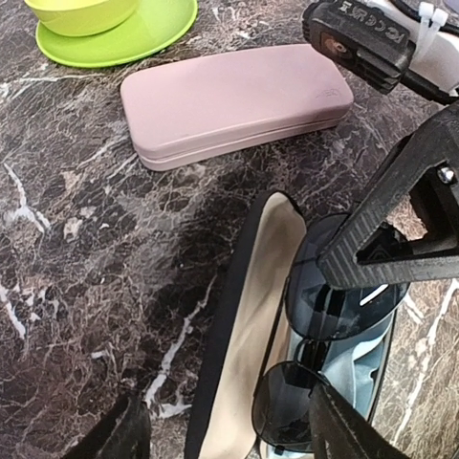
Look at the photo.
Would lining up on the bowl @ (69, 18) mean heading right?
no

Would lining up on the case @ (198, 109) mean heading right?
no

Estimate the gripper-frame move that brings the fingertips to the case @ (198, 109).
1.9 cm left; 7.7 cm up; 15.1 cm forward

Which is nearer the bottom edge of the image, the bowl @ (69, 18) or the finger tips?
the finger tips

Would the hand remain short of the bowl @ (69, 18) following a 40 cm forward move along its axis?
no

